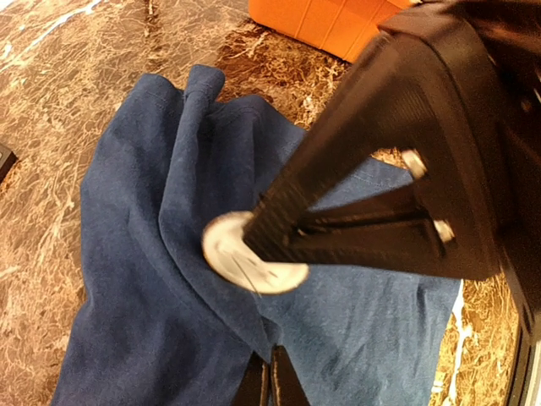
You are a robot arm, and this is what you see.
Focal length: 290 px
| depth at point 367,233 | 3.3 in |
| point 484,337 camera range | 7.5 in |
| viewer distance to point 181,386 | 4.7 in |
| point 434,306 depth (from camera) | 6.7 in |
